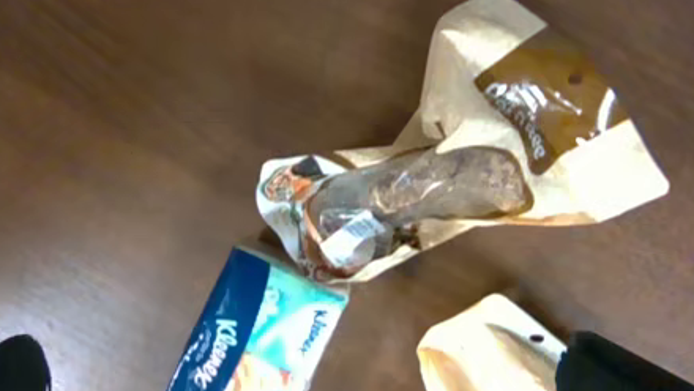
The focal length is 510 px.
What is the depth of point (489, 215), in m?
0.308
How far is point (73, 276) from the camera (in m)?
0.365
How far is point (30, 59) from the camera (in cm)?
36.8
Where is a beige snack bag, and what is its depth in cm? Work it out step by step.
Location: (518, 150)
Edges: (294, 259), (602, 75)
Span in pixels = sqrt((602 - 294)^2 + (259 - 75)^2) = 359 px
Actual span: about 20.2 cm
Depth = focal length * actual span / span in pixels = 510 * 20.2 / 359 = 28.7 cm
